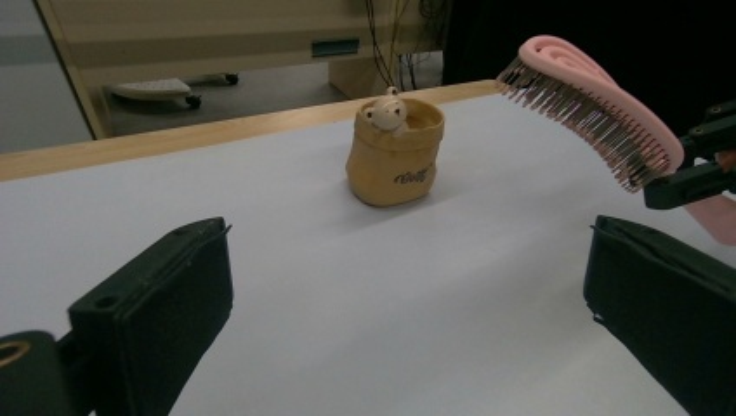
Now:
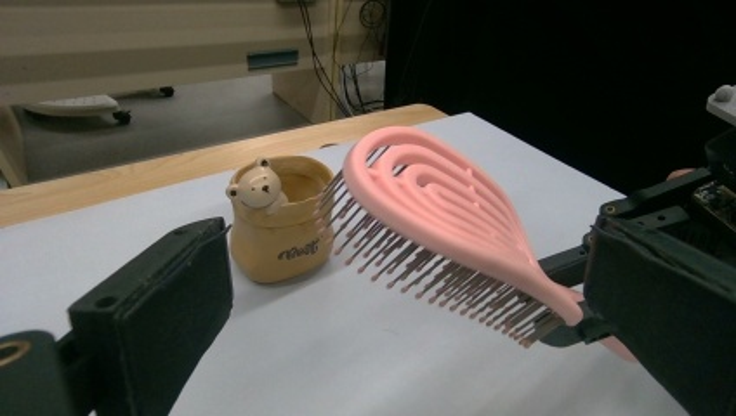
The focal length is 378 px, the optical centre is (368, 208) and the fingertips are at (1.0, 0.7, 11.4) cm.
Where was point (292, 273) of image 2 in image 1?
[401, 198]
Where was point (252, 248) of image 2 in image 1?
[372, 171]
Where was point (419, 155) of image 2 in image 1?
[561, 52]
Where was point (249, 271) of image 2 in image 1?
[365, 193]
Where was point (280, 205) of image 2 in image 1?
[403, 130]
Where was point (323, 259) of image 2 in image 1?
[426, 190]
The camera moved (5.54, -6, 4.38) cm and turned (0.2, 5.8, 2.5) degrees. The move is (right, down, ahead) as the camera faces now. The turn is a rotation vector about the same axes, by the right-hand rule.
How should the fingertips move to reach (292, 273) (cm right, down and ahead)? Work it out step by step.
Same point in image 1: (401, 198)
Lens distortion: small
With the camera's turn undone = (401, 198) rotated by (-0.2, -5.8, -2.5) degrees = (362, 199)
Parallax in y = 199 − 273 = -74 px
Pixels from centre = 199 − 208 = -9 px
Depth = (focal length × move down − pixels from centre × move ahead) / parallax = (378 × (-6) − (-9) × 4.38) / (-74) = (-2268 − (-39.42)) / (-74) = -2228.58 / (-74) = 30.1 cm
Right of the camera = (x − centre x) × depth / focal length = (292 − 368) × 30.1 / 378 = -6.1 cm
Down from the camera = (y − centre y) × depth / focal length = (273 − 208) × 30.1 / 378 = 5.2 cm
Offset = (right, down, depth) − fingertips = (-6.1, 5.2, 30.1) − (1.0, 0.7, 11.4) = (-7.1, 4.5, 18.7) cm
Would closing now pinch that exact spot? no
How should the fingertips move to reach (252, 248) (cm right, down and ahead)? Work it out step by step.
Same point in image 1: (372, 171)
Lens distortion: small
With the camera's turn undone = (372, 171) rotated by (-0.2, -5.8, -2.5) degrees = (332, 173)
Parallax in x = 332 − 252 = 80 px
Pixels from centre = 332 − 368 = -36 px
Depth = (focal length × move right − pixels from centre × move ahead) / parallax = (378 × 5.54 − (-36) × 4.38) / 80 = (2094.12 − (-157.68)) / 80 = 2251.8 / 80 = 28.1 cm
Right of the camera = (x − centre x) × depth / focal length = (252 − 368) × 28.1 / 378 = -8.6 cm
Down from the camera = (y − centre y) × depth / focal length = (248 − 208) × 28.1 / 378 = 3.0 cm
Offset = (right, down, depth) − fingertips = (-8.6, 3.0, 28.1) − (1.0, 0.7, 11.4) = (-9.6, 2.3, 16.7) cm
Would closing now pinch that exact spot? no
